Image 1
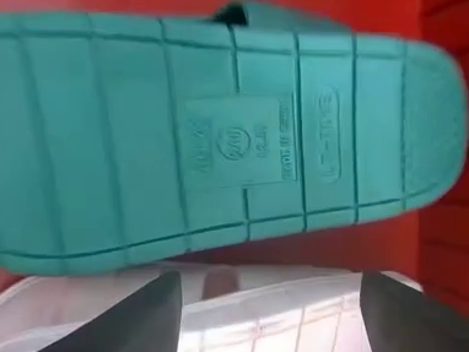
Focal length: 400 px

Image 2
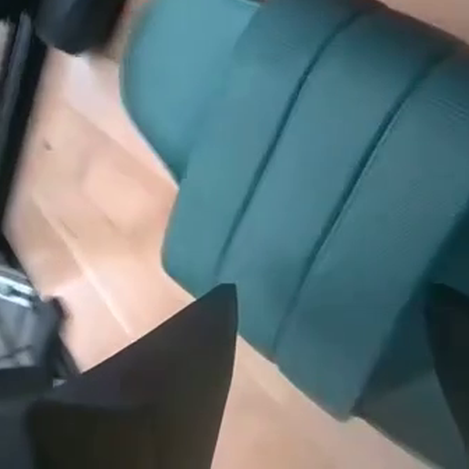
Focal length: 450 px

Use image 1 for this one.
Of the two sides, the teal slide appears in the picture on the left.
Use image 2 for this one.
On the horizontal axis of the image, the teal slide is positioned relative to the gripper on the right.
